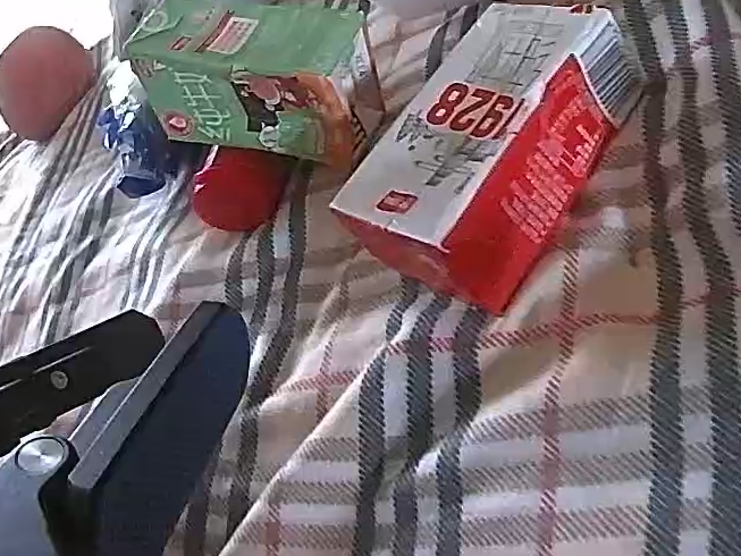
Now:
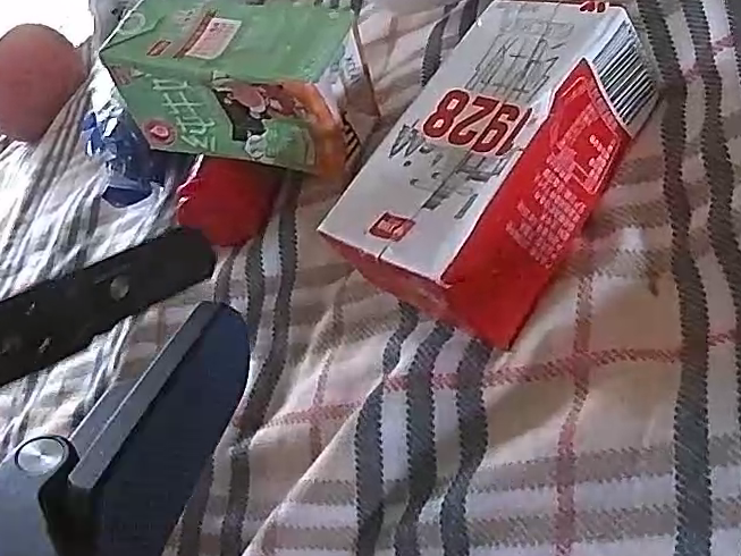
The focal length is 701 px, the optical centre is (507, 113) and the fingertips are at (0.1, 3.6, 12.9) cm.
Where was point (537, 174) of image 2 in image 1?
[529, 157]
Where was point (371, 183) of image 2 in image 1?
[378, 166]
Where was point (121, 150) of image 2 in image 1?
[138, 142]
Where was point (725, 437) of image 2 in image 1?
[695, 388]
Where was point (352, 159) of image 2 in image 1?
[359, 148]
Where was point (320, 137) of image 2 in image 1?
[330, 127]
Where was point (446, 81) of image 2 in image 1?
[447, 75]
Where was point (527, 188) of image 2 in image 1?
[519, 169]
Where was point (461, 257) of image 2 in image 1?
[459, 226]
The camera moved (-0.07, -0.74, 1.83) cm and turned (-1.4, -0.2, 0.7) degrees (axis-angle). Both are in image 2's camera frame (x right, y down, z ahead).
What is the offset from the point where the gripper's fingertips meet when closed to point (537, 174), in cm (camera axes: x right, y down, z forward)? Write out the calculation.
In image 1: (529, 157)
Lens distortion: small
Corrected for the turn = (529, 157) rotated by (1.4, 0.2, -0.7) degrees = (532, 140)
Shift in y = 140 - 174 = -34 px
Pixels from centre = 140 - 113 = 27 px
Depth = (focal length × move down - pixels from centre × move ahead) / shift = (701 × (-0.74) - 27 × 1.83) / (-34) = (-518.74 - 49.41) / (-34) = -568.15 / (-34) = 16.7 cm
Right of the camera = (x - centre x) × depth / focal length = (537 - 507) × 16.7 / 701 = 0.7 cm
Down from the camera = (y - centre y) × depth / focal length = (174 - 113) × 16.7 / 701 = 1.5 cm
Offset = (right, down, depth) - fingertips = (0.7, 1.5, 16.7) - (0.1, 3.6, 12.9) = (0.6, -2.1, 3.8) cm
Between the fingers? no
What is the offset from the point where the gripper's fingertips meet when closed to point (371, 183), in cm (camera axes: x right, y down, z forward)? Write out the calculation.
In image 1: (378, 166)
Lens distortion: small
Corrected for the turn = (378, 166) rotated by (1.4, 0.2, -0.7) degrees = (381, 150)
Shift in y = 150 - 183 = -33 px
Pixels from centre = 150 - 113 = 37 px
Depth = (focal length × move down - pixels from centre × move ahead) / shift = (701 × (-0.74) - 37 × 1.83) / (-33) = (-518.74 - 67.71) / (-33) = -586.45 / (-33) = 17.8 cm
Right of the camera = (x - centre x) × depth / focal length = (371 - 507) × 17.8 / 701 = -3.5 cm
Down from the camera = (y - centre y) × depth / focal length = (183 - 113) × 17.8 / 701 = 1.8 cm
Offset = (right, down, depth) - fingertips = (-3.5, 1.8, 17.8) - (0.1, 3.6, 12.9) = (-3.6, -1.8, 4.9) cm
Between the fingers? no
